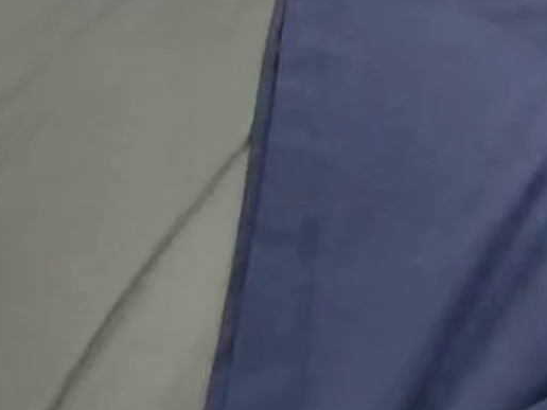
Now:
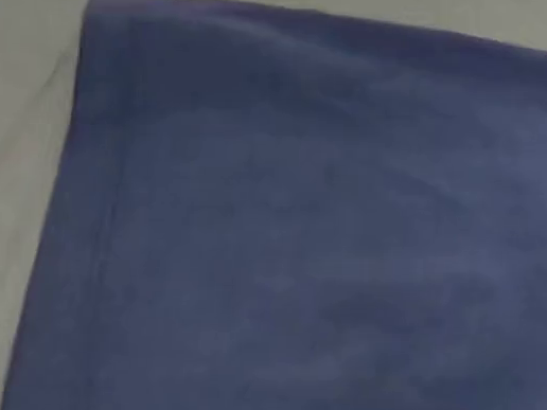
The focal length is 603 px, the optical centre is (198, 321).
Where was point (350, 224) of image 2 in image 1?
[464, 40]
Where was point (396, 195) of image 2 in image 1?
[490, 36]
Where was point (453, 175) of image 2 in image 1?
[523, 37]
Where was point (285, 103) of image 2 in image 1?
out of view
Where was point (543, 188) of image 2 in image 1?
out of view
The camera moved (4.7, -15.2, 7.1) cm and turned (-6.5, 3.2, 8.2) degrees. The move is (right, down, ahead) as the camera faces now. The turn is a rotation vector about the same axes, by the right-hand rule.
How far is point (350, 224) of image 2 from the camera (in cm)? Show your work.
Match in image 1: (464, 40)
Lens distortion: too large to triangulate
Depth ≈ 17.2 cm
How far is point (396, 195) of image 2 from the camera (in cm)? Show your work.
Match in image 1: (490, 36)
Lens distortion: too large to triangulate
Depth ≈ 17.7 cm
